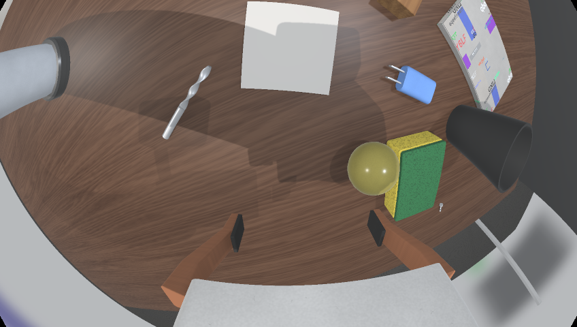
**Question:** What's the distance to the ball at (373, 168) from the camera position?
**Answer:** ~175 mm

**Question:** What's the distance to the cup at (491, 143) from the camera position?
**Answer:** ~136 mm

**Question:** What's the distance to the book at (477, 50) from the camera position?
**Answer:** ~154 mm

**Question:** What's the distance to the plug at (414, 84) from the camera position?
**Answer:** ~171 mm

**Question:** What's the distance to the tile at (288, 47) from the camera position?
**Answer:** ~163 mm

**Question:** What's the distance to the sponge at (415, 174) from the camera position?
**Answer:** ~200 mm

